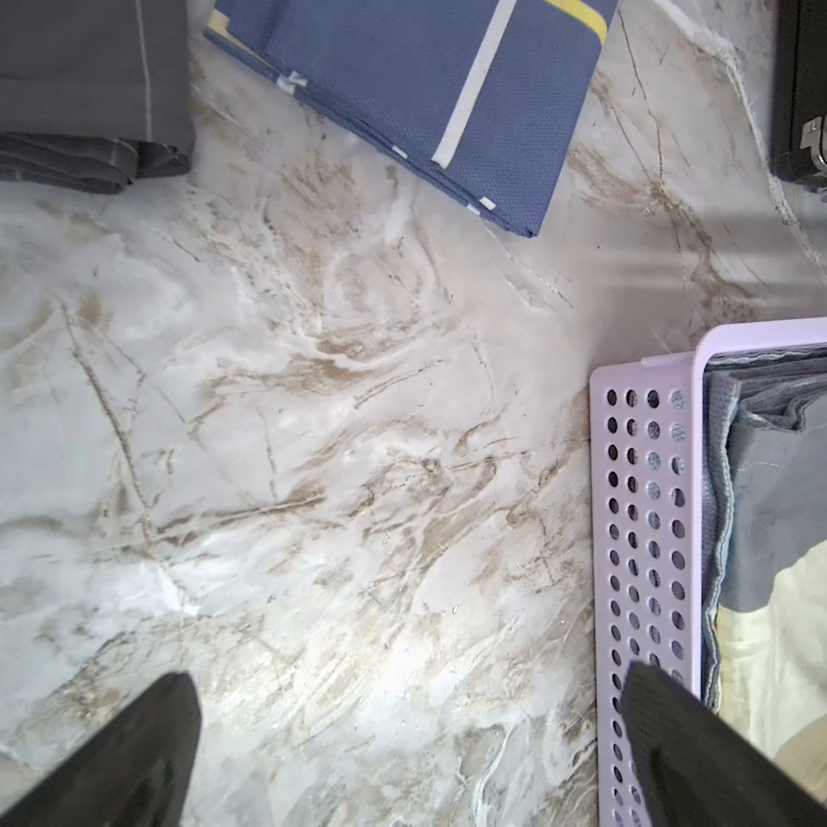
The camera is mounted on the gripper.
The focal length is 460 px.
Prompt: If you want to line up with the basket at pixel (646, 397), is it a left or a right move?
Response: That's right.

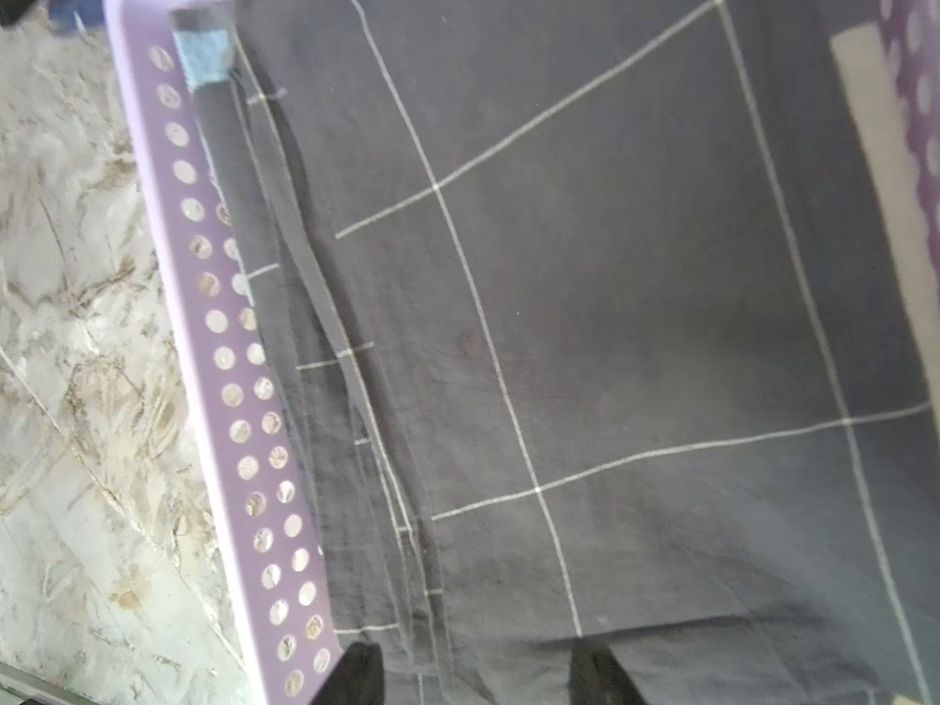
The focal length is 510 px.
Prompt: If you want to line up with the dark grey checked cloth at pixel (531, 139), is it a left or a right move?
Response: That's right.

